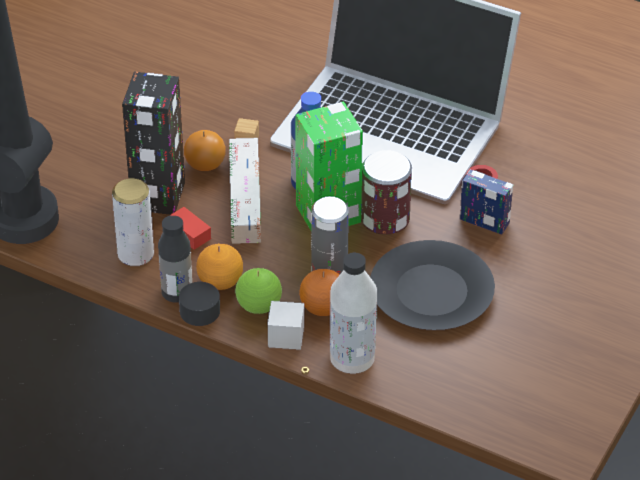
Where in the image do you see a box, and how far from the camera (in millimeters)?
(486, 201), 3032 millimeters

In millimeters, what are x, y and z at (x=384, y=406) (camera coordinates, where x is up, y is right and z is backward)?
(-229, 89, -2822)

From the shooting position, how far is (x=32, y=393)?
404.4cm

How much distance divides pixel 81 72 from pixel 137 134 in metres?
0.381

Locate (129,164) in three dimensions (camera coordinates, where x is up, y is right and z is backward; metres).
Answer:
(0.112, -0.282, -3.031)

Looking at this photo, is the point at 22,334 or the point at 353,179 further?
the point at 22,334

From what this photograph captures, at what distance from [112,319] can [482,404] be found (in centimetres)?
150.9

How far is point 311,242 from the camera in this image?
2.952m

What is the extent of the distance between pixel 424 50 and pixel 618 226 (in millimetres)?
426

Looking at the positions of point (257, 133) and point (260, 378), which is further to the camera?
point (260, 378)

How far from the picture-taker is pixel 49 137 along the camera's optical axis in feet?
9.812

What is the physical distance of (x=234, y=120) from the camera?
127.74 inches

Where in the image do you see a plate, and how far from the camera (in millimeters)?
(433, 284), 2983 millimeters

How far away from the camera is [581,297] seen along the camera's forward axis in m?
2.971

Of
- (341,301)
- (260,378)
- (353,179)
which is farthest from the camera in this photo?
(260,378)

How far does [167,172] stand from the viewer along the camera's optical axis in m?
3.029

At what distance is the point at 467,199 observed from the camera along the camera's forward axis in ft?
10.004

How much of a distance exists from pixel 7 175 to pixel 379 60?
0.661 m

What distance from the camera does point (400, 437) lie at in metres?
3.967
